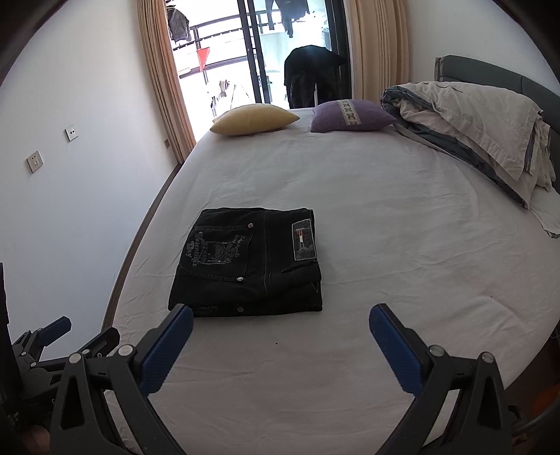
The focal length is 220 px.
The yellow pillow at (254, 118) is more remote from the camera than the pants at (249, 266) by 20.1 inches.
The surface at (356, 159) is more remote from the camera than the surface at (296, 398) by 16.4 inches.
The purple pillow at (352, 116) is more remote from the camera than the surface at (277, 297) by 19.1 inches.
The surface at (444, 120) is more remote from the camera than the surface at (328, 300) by 10.1 inches.
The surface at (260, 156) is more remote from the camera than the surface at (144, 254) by 9.5 inches.
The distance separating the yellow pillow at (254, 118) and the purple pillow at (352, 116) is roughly 18.8 inches.
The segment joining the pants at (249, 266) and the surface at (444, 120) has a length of 36.9 inches.
